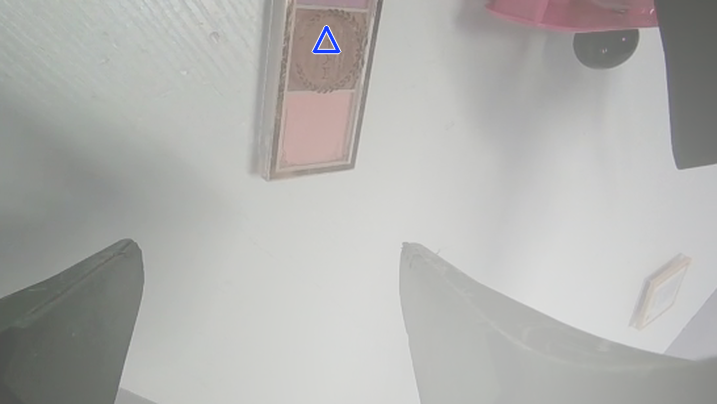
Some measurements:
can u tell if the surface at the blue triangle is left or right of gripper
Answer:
Right.
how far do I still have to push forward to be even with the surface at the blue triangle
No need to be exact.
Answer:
~9 cm.
